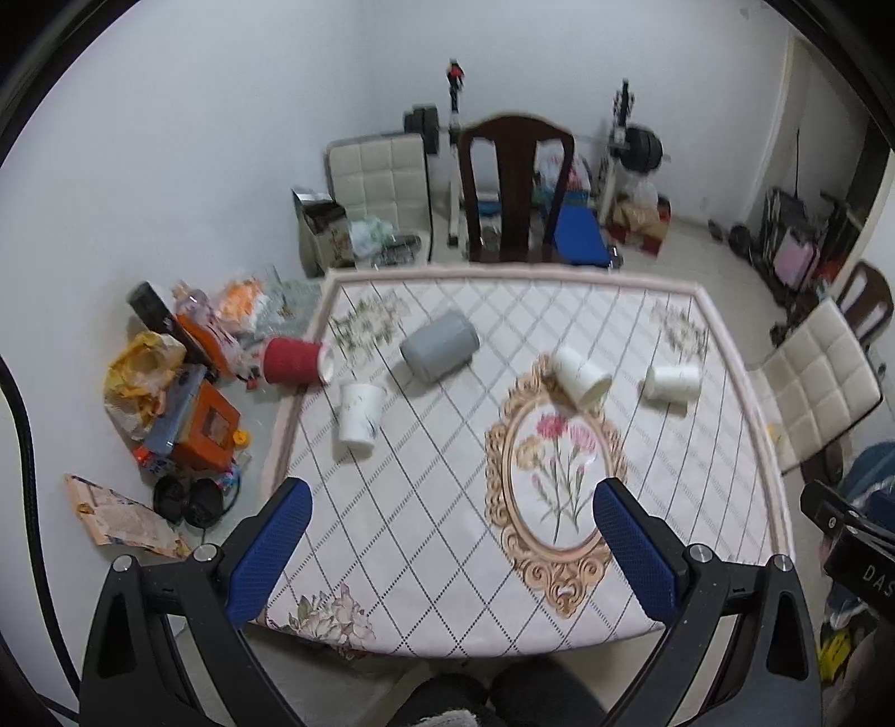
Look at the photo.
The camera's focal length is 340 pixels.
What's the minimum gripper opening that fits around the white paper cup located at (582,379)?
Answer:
I'd say 60 mm.
